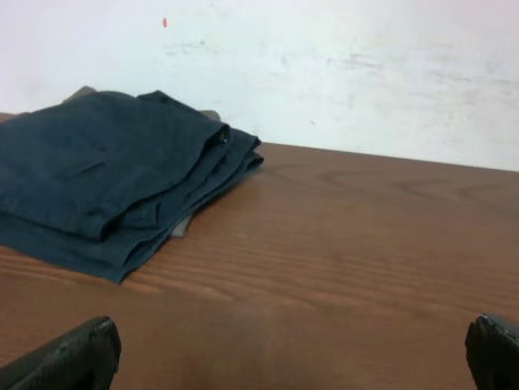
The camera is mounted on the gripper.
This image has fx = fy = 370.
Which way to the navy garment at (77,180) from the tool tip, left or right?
Pretty sure it's left.
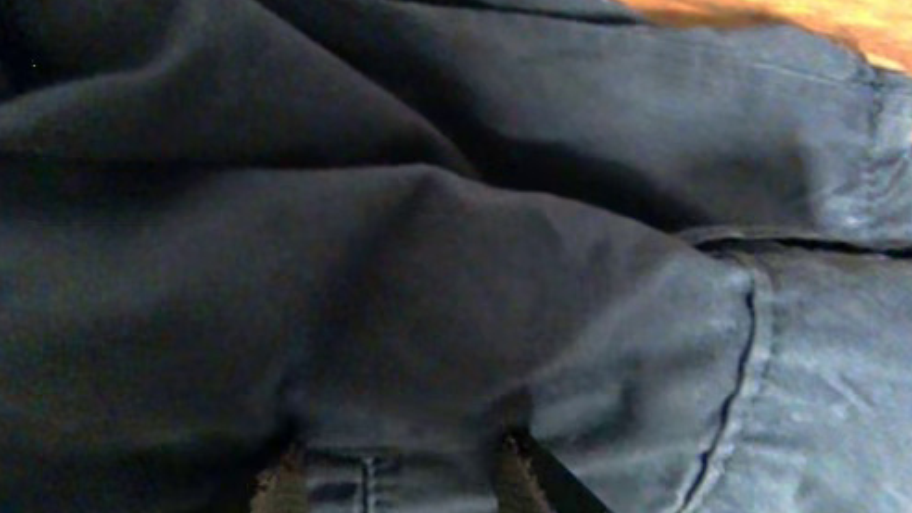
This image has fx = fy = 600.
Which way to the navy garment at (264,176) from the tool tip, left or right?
Pretty sure it's left.
